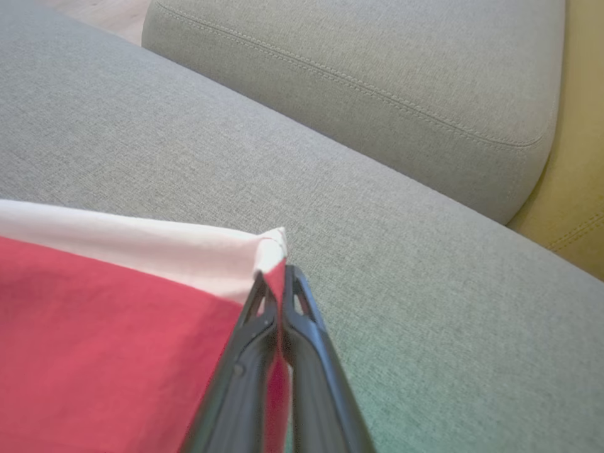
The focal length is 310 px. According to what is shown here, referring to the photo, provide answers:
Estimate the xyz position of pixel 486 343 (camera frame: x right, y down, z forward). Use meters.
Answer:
(0.100, 0.064, 0.170)

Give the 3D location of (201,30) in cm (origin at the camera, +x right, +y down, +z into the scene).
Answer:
(-12.9, -25.2, 40.5)

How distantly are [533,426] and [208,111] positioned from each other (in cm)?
28.9

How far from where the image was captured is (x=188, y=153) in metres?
0.22

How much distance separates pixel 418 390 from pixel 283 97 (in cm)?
34.8

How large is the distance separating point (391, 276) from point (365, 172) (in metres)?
0.09

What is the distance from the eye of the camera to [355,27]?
39.9cm

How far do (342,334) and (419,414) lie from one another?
0.159 ft

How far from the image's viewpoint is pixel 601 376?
17.6cm

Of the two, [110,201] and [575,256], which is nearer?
[110,201]

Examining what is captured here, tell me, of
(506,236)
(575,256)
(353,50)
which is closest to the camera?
(506,236)

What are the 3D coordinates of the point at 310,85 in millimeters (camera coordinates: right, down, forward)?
(9, -164, 377)

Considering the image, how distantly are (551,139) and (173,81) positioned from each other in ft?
1.37

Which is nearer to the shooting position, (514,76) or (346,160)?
(346,160)

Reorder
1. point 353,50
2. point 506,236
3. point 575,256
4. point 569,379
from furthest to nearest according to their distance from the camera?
1. point 353,50
2. point 575,256
3. point 506,236
4. point 569,379

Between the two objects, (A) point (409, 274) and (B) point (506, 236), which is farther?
(B) point (506, 236)

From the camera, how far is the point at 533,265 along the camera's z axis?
219 millimetres

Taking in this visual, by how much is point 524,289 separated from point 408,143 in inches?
8.19

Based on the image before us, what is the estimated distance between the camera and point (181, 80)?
0.28 metres

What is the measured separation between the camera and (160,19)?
1.405 ft

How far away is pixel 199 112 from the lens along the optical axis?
0.825 feet

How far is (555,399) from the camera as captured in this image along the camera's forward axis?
6.26 inches

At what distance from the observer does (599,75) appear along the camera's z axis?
0.42 m
